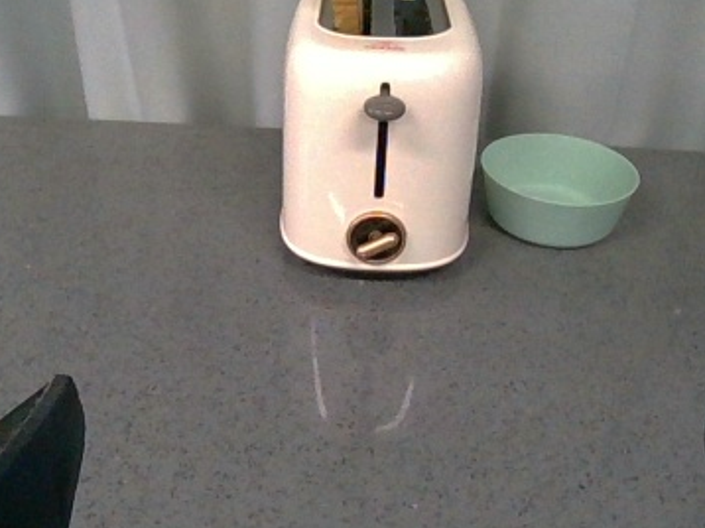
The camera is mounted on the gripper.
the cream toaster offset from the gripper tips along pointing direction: 14.2 in.
